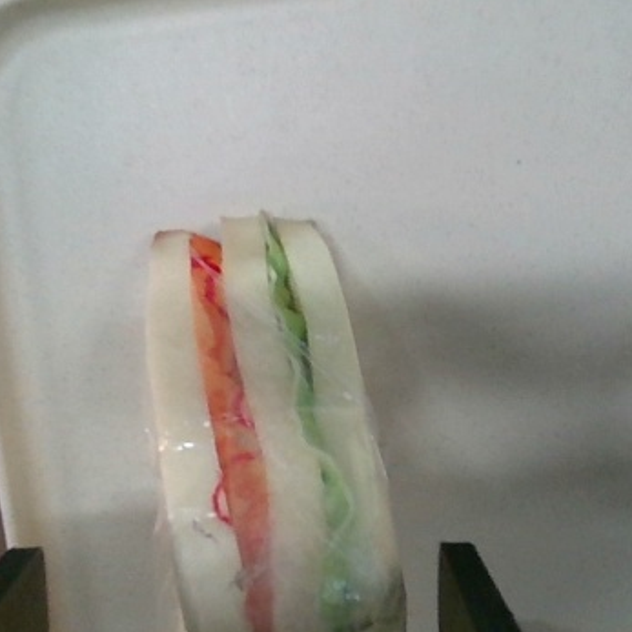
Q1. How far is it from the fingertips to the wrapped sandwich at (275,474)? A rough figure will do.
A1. 1 inch.

